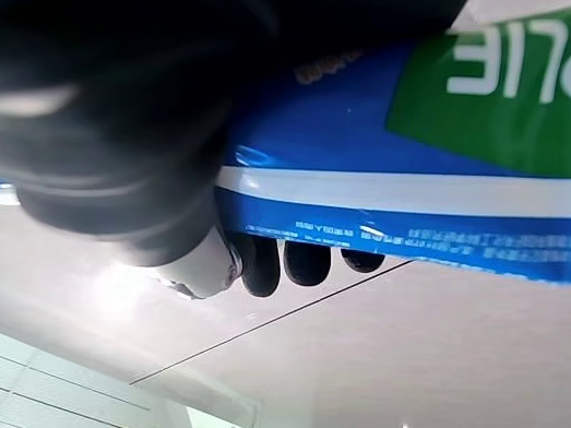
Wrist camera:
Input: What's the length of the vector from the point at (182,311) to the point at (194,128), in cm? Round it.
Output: Around 82 cm.
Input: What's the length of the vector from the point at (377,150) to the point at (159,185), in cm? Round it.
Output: Around 5 cm.
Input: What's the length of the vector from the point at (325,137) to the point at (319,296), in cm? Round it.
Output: Around 65 cm.
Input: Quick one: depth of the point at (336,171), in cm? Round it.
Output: Around 9 cm.
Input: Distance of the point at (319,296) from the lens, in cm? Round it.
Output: Around 70 cm.
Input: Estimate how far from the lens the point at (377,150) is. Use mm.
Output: Around 82 mm.
